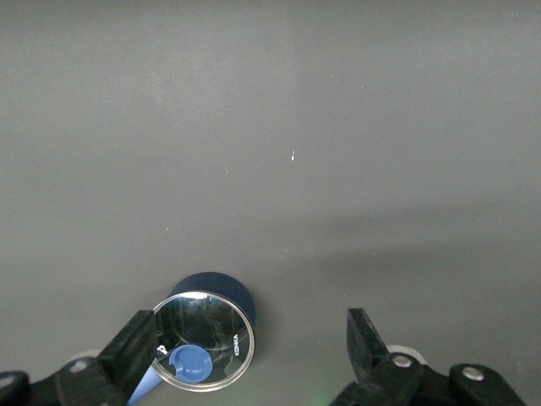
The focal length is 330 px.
Depth reading at the saucepan at (206, 332)?
Options: 19.1 inches | 35.5 inches
19.1 inches

From where the camera stands, is the point at (370, 300) or the point at (432, 17) closer?
Options: the point at (432, 17) | the point at (370, 300)
the point at (432, 17)

If you measured from the camera, would the point at (152, 272) or the point at (412, 55) be closer?
Options: the point at (152, 272) | the point at (412, 55)
the point at (412, 55)

For the log: distance between the saucepan at (206, 332) and the point at (412, 55)?
Options: 7.0 inches | 20.2 inches | 11.9 inches
20.2 inches

What distance separates the point at (327, 262) from the camera?
Options: 5.6 inches | 11.1 inches | 21.8 inches
21.8 inches

distance from camera to the point at (499, 217)?
Options: 4.8 inches | 21.0 inches | 2.3 inches | 10.1 inches
21.0 inches

Find the depth of the point at (221, 228).
Options: 21.4 inches | 46.2 inches | 9.9 inches
21.4 inches

